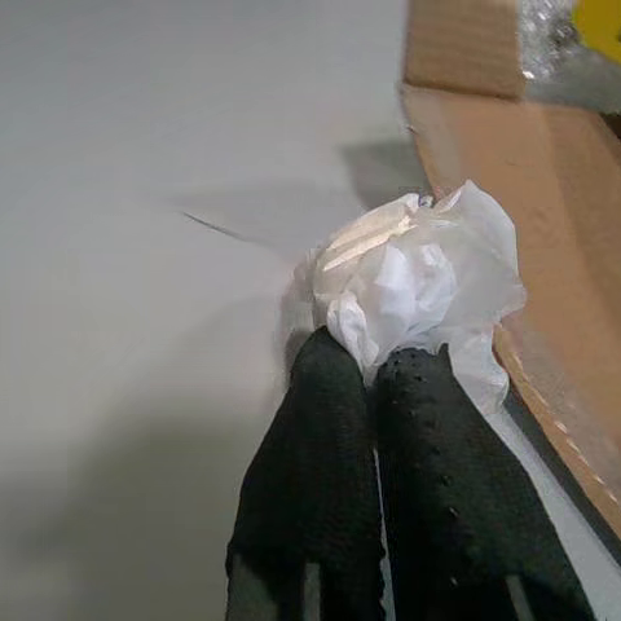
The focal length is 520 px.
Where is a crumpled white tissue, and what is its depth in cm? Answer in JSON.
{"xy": [419, 277], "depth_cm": 9.2}
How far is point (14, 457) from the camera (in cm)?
11.3
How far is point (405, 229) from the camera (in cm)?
10.3
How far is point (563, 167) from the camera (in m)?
0.168
